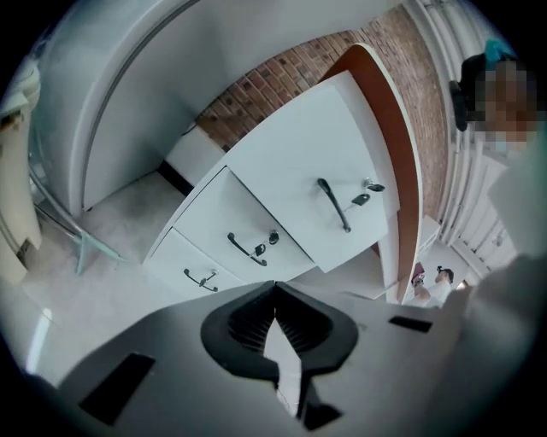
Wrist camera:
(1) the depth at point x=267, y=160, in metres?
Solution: 0.160 m
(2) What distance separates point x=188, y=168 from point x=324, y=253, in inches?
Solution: 30.0 in
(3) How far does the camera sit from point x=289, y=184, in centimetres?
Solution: 17.6 cm
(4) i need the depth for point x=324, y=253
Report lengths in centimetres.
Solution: 24.8 cm
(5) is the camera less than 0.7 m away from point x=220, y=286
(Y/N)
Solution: Y
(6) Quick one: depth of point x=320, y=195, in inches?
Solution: 7.3 in
